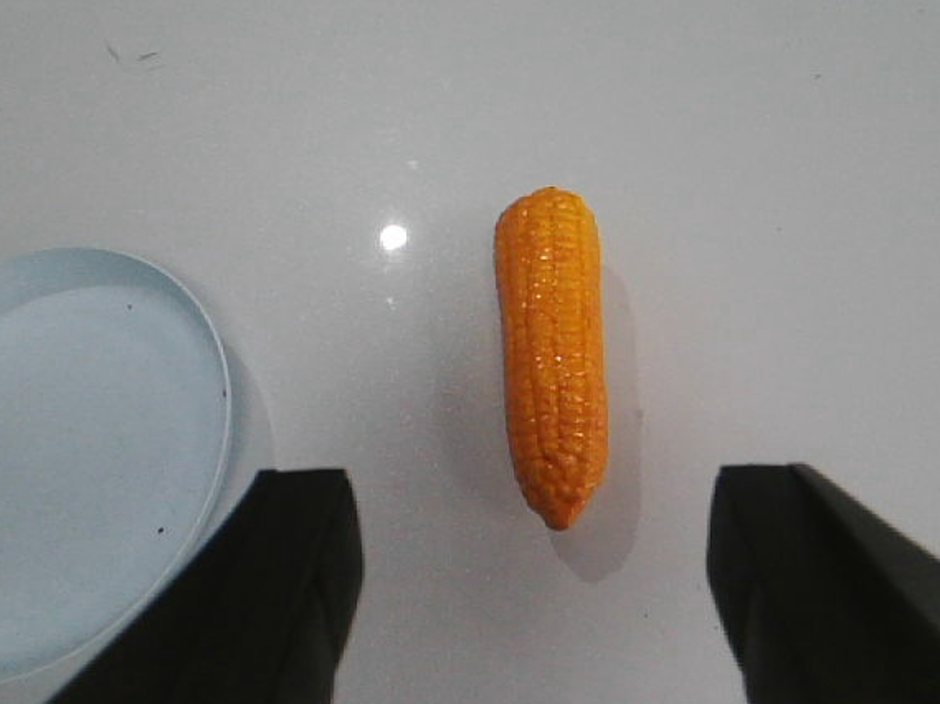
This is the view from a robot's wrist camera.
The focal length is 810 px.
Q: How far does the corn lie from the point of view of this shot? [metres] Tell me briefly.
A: Somewhere near 0.31 m.
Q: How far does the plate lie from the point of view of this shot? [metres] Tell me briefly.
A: Somewhere near 0.36 m.
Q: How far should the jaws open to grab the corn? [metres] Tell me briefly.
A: I'd put it at 0.04 m.
